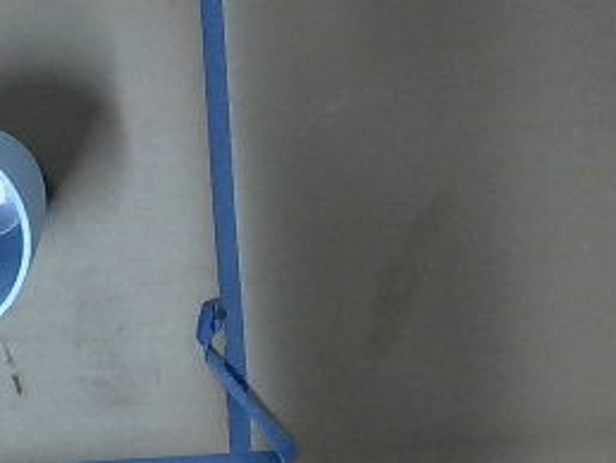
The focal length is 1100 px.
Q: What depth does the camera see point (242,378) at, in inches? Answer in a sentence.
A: From where the picture was taken, point (242,378) is about 20.5 in away.
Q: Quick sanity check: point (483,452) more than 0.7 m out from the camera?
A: Nope
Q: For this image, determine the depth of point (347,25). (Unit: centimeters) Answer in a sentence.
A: Point (347,25) is at a depth of 48.2 cm.
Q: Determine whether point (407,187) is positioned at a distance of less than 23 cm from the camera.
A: Nope
